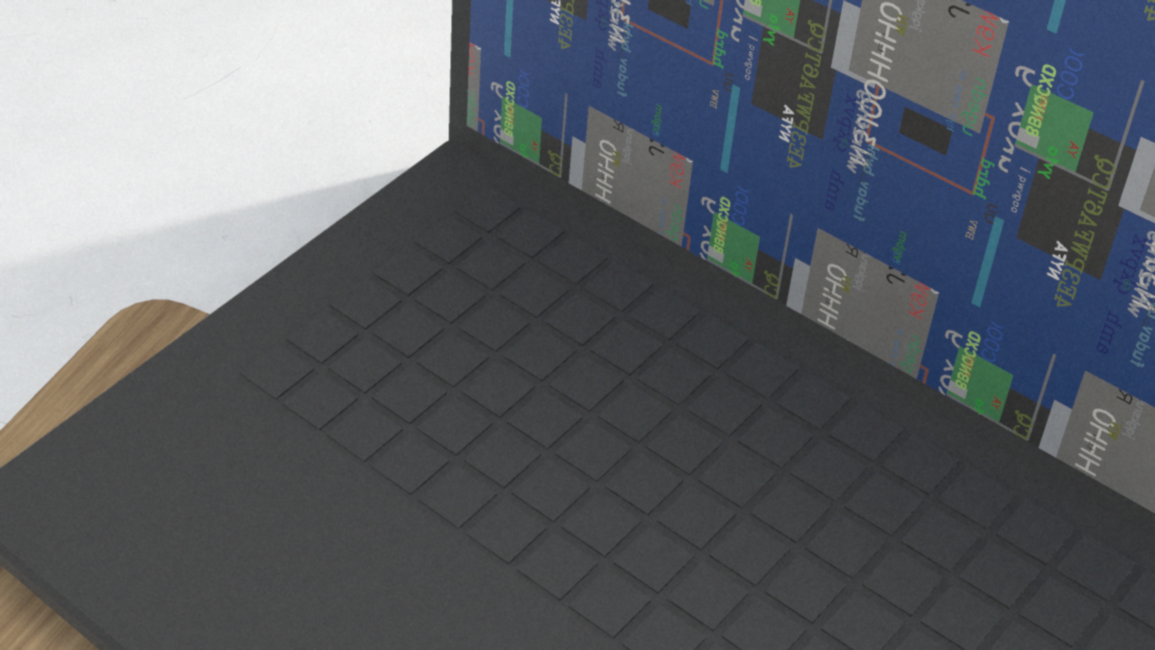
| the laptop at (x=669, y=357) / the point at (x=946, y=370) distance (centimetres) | 8.4 |
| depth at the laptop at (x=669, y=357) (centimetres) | 54.9 |
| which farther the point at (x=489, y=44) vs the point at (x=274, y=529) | point at (x=489, y=44) |
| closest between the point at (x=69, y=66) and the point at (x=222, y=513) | point at (x=222, y=513) |
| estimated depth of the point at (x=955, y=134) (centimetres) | 47.9 |
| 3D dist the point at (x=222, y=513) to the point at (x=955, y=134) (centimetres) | 23.1 |
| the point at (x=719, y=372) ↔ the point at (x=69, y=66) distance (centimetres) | 29.2 |
